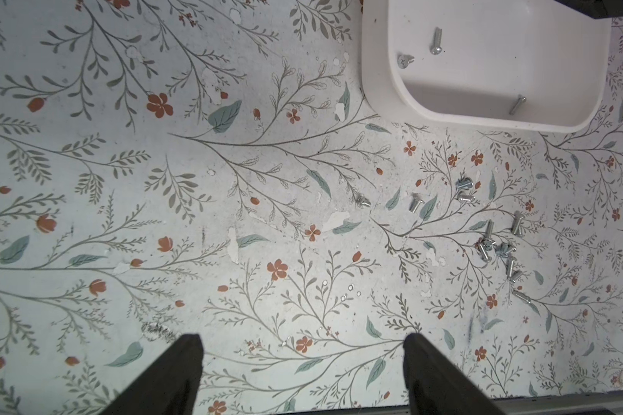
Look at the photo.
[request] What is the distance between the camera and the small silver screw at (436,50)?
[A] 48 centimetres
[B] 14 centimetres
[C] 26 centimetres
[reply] C
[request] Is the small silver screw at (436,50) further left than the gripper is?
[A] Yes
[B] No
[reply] B
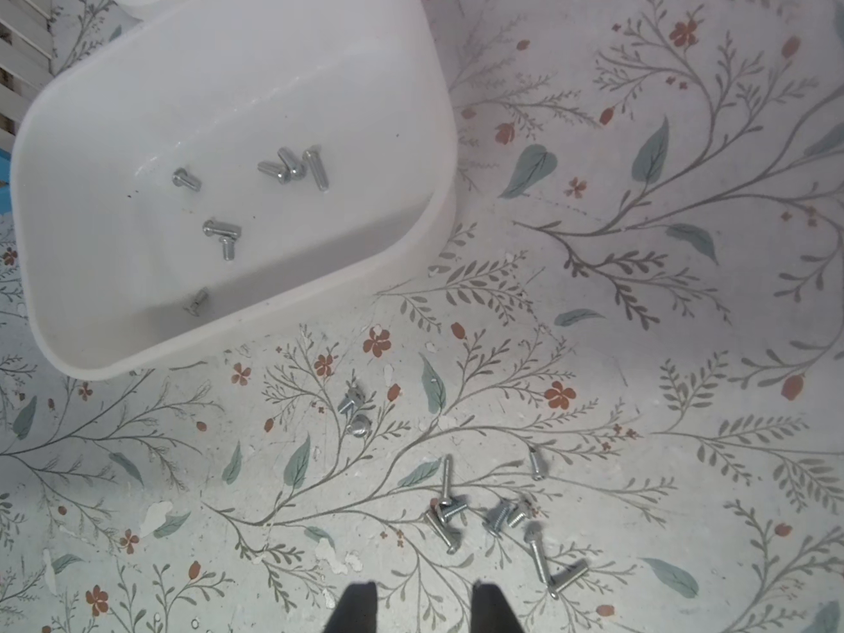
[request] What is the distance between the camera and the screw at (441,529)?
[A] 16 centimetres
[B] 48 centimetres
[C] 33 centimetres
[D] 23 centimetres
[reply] D
